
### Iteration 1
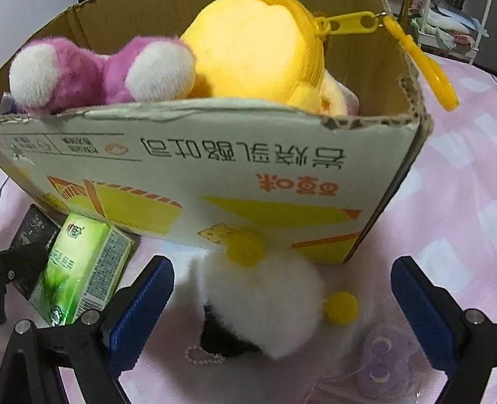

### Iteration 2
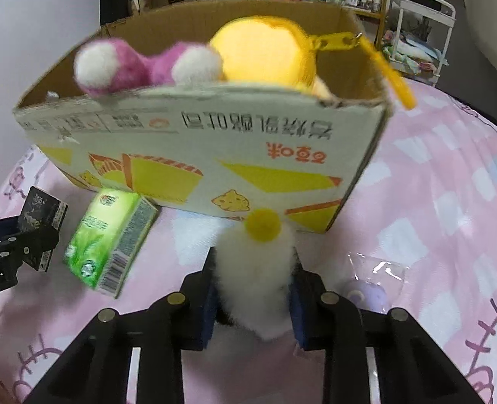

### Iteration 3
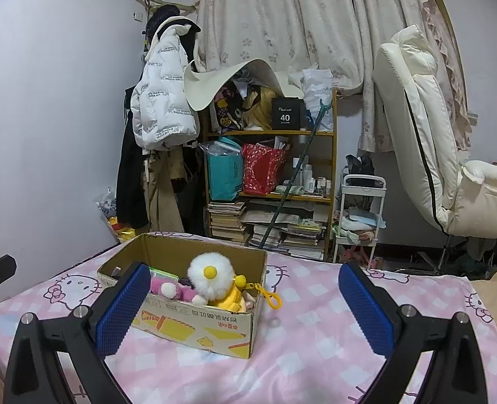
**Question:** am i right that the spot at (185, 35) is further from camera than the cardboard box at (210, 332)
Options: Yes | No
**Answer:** Yes

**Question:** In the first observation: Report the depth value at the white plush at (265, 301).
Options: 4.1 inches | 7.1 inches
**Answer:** 4.1 inches

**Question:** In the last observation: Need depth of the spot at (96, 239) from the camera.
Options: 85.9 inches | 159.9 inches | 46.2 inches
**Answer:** 46.2 inches

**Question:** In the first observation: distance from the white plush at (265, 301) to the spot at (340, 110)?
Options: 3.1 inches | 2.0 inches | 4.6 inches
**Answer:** 3.1 inches

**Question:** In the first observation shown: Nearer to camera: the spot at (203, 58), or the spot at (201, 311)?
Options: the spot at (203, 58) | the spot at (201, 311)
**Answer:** the spot at (203, 58)

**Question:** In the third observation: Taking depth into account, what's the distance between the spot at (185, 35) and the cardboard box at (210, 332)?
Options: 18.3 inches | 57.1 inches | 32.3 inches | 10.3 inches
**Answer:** 57.1 inches

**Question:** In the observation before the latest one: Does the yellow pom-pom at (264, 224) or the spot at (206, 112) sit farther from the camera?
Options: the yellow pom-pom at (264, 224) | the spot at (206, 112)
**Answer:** the yellow pom-pom at (264, 224)

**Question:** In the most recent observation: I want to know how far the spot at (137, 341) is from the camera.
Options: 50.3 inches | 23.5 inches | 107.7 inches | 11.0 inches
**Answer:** 11.0 inches

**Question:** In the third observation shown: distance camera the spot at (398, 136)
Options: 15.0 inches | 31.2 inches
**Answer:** 31.2 inches

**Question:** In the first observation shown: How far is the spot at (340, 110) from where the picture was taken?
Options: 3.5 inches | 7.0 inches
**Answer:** 3.5 inches

